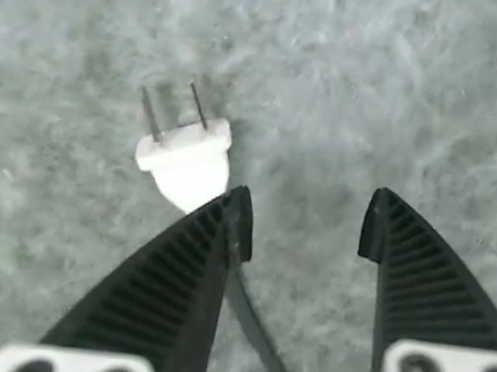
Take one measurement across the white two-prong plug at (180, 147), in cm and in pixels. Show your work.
Actual size ~ 2.4 cm
Opposite edges: (138, 145), (227, 150)
Size in the image = sqrt((227 - 138)**2 + (150 - 145)**2) = 89 px
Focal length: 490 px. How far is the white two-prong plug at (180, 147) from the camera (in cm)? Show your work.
Distance = focal length * actual size / size in the image = 490 * 2.4 / 89 = 13.2 cm
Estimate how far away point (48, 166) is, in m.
0.14
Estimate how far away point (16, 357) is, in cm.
7.3
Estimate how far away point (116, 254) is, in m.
0.15
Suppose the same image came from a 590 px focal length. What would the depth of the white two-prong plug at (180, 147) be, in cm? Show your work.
Distance = focal length * actual size / size in the image = 590 * 2.4 / 89 = 15.9 cm
